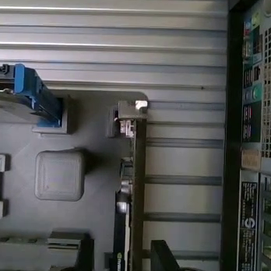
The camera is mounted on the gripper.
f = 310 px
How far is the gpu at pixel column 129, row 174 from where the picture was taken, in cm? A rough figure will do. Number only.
25
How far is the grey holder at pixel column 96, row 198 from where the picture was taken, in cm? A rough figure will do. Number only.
32
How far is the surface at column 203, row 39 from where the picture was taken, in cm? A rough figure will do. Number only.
34
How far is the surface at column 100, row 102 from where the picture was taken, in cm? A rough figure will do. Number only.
32
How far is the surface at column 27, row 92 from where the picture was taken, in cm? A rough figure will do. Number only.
16
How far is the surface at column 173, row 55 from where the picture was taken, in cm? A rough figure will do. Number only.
34
